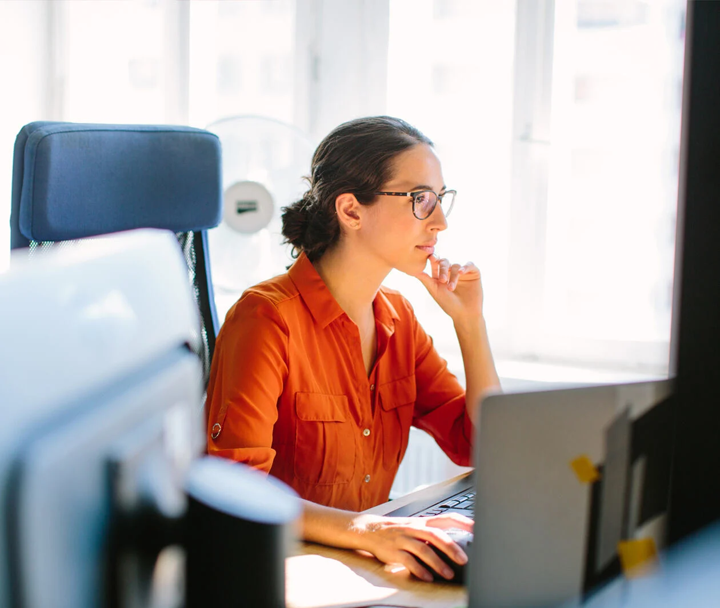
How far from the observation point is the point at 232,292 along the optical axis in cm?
235

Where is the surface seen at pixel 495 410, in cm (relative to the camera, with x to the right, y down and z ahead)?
(10, 8, 59)

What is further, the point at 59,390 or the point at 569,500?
the point at 569,500

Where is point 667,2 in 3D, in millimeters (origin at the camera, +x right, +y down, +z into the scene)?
(900, -883, 2312)

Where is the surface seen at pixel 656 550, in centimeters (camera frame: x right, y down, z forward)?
(23, 19, 61)

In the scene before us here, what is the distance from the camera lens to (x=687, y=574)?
0.58 meters

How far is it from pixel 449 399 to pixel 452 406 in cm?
3

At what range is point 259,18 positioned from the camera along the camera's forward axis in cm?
297

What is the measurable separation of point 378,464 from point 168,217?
0.64 metres

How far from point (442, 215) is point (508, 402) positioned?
3.59 feet

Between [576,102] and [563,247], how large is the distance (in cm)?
46

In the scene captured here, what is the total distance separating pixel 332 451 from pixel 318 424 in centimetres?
6

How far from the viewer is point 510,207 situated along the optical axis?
2.61m

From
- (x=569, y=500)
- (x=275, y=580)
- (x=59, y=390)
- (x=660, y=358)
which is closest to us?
(x=59, y=390)

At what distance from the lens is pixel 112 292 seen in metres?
0.32

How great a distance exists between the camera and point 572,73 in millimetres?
2502

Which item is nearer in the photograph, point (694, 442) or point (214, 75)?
point (694, 442)

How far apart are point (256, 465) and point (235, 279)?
110 cm

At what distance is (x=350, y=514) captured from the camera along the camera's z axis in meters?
1.14

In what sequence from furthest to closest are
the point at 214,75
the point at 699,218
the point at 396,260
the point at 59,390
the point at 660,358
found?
the point at 214,75
the point at 660,358
the point at 396,260
the point at 699,218
the point at 59,390

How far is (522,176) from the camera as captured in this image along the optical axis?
259 cm

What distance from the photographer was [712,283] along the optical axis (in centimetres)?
52
